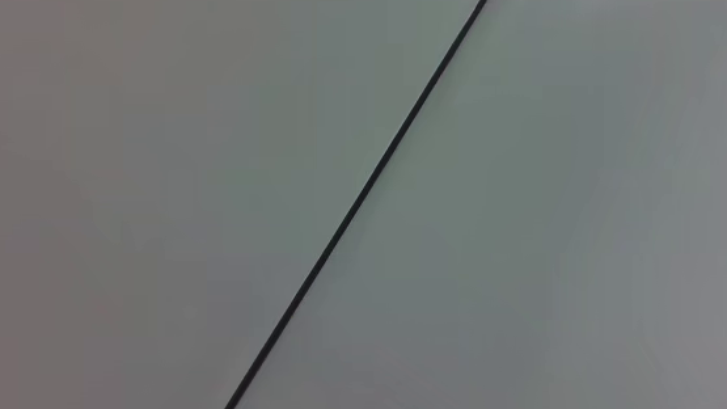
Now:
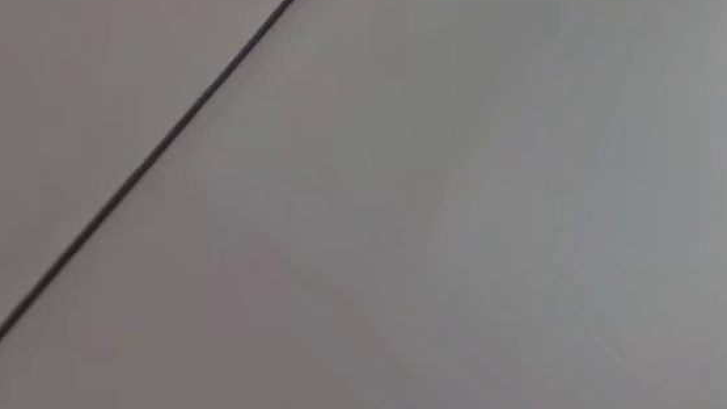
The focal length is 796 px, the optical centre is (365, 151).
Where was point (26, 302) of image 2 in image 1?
out of view
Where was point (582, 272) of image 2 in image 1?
[720, 389]
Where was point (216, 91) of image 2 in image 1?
[336, 253]
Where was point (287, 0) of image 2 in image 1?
[389, 158]
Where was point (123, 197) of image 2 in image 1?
[264, 368]
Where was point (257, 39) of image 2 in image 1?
[366, 199]
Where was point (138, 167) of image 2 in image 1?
[274, 337]
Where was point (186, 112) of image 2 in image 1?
[311, 278]
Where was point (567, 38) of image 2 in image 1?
[664, 151]
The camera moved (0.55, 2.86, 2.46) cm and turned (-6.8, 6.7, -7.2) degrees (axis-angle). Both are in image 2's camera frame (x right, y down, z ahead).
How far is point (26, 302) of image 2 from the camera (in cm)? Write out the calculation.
Same point in image 1: out of view, so can't triangulate
Estimated depth: about 33.5 cm
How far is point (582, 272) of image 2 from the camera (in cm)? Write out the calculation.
Same point in image 1: (720, 389)
Lens distortion: small
With the camera's turn undone = (720, 389) rotated by (6.8, -6.7, 7.2) degrees = (581, 315)
Shift in y = 315 - 272 = 43 px
Pixels from centre = 315 - 151 = 164 px
Depth = (focal length * move down - pixels from centre * move ahead) / shift = (796 * 2.86 - 164 * 2.46) / 43 = (2276.56 - 403.44) / 43 = 1873.12 / 43 = 43.6 cm
